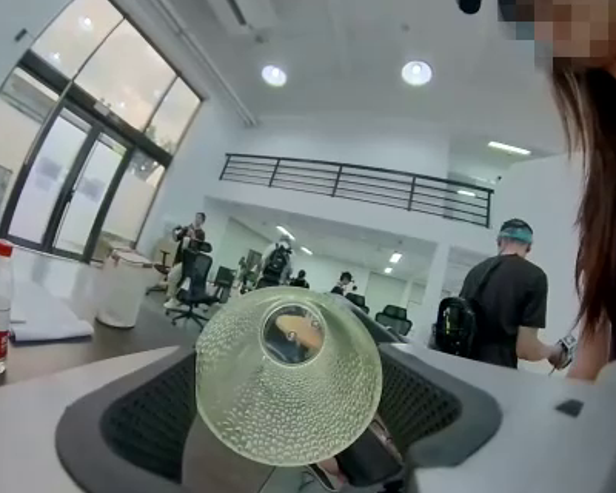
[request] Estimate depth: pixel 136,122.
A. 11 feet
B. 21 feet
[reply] A
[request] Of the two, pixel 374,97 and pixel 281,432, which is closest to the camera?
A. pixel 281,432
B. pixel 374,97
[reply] A
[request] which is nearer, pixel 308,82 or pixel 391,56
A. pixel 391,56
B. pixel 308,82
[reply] A
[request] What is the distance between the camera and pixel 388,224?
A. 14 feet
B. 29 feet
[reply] A
